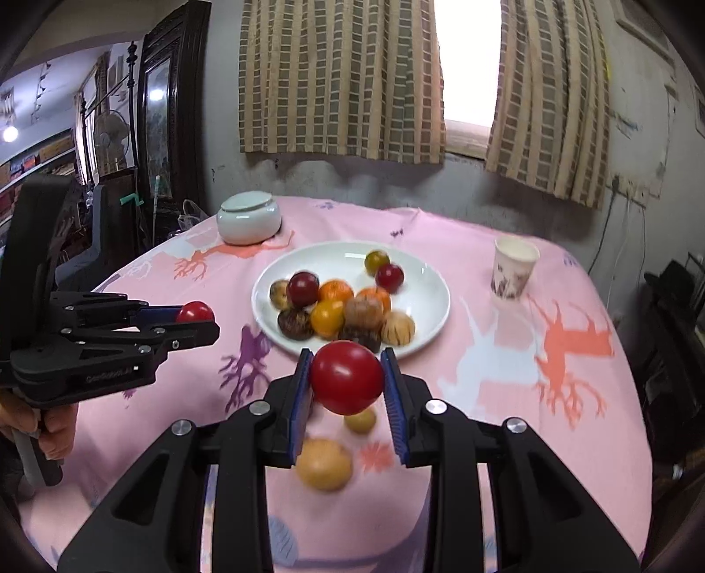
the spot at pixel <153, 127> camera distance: 42.3 in
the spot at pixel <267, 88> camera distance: 34.5 in
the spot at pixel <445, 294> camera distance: 13.2 in
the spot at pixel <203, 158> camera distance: 51.4 in
